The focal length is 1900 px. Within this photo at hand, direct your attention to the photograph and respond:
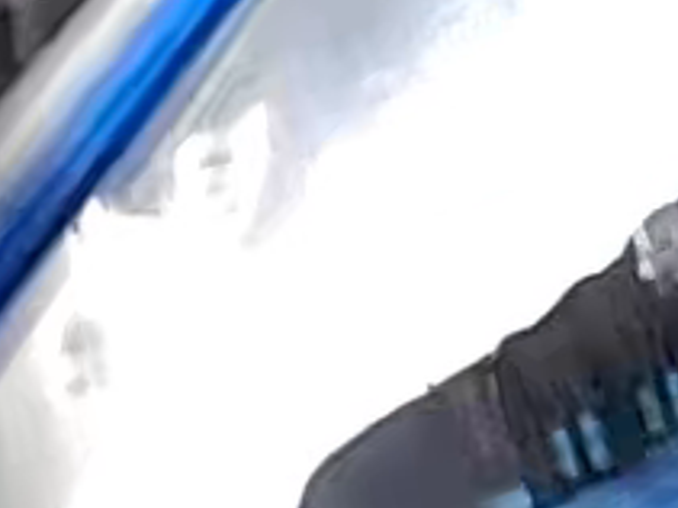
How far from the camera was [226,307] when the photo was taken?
2.441 feet

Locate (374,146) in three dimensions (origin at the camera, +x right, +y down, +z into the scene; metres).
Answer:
(0.015, -0.044, 0.787)

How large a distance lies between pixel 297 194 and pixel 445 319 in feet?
0.26

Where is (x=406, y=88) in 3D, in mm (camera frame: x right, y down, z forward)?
(28, -69, 798)

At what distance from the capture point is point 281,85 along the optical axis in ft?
2.58

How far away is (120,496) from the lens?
68.3 cm

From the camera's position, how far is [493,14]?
2.665ft

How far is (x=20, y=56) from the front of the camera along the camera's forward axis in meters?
0.85

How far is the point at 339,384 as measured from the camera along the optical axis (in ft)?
2.40

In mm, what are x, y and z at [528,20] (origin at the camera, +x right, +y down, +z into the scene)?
(81, -99, 815)

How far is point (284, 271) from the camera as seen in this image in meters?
0.76

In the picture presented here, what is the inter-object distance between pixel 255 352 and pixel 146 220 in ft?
0.22

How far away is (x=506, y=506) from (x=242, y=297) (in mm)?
176

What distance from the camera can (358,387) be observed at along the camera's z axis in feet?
2.40

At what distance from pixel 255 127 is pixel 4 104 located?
13.1 cm

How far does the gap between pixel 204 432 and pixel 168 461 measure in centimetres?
1.7

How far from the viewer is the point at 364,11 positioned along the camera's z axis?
806mm
